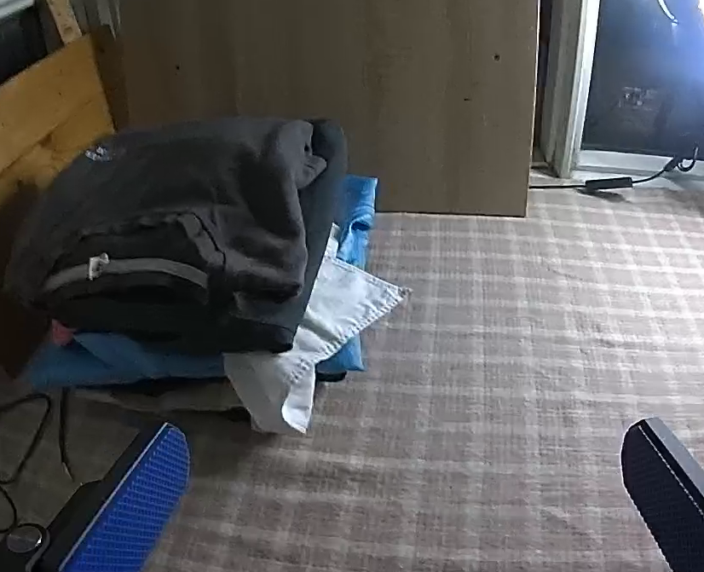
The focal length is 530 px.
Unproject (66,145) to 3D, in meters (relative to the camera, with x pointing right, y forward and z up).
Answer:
(-0.370, 0.590, 0.174)

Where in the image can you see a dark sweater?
(176, 211)

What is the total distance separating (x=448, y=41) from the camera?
0.544 m

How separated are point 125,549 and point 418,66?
0.578 m

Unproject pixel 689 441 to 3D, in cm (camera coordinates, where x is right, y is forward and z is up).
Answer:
(28.4, 37.1, -13.7)

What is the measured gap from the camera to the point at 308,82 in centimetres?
59.6

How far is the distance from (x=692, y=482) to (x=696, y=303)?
0.521 meters

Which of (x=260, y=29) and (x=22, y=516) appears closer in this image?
(x=22, y=516)

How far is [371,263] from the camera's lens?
1.926 feet

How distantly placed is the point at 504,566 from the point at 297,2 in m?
0.598

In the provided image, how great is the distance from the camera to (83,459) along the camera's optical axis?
41.8cm

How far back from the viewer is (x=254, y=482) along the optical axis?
15.60 inches

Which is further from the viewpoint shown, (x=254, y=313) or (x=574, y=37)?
(x=574, y=37)

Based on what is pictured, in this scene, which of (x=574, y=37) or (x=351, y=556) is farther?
(x=574, y=37)

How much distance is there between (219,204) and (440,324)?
244 millimetres

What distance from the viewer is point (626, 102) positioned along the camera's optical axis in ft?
2.161

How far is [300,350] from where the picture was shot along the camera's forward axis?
34.7 centimetres

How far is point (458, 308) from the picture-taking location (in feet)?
1.714
